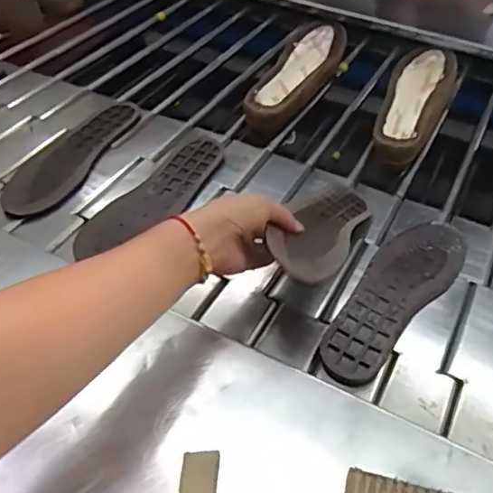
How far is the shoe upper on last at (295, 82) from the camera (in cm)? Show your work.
Edges: (342, 25), (246, 127)
Actual size ≈ 22.2 cm
Apparent size = √((342 − 246)² + (127 − 25)²) = 140 px
Focal length ≈ 550 px
Distance from the camera = focal length × actual size ÷ apparent size = 550 × 22.2 ÷ 140 = 87.2 cm
